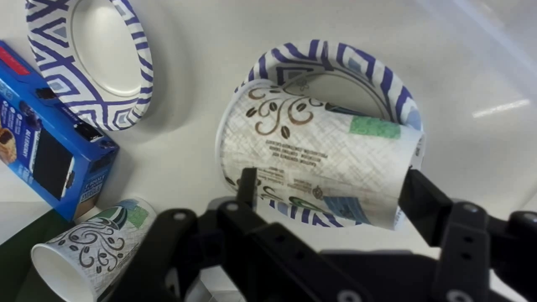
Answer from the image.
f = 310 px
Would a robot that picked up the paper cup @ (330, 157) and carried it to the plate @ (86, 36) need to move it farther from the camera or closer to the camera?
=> Farther.
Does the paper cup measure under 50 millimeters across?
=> No.
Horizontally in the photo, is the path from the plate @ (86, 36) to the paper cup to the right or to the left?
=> Right.
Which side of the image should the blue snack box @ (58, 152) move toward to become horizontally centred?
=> Right.
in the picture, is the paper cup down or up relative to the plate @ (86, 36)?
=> Down.
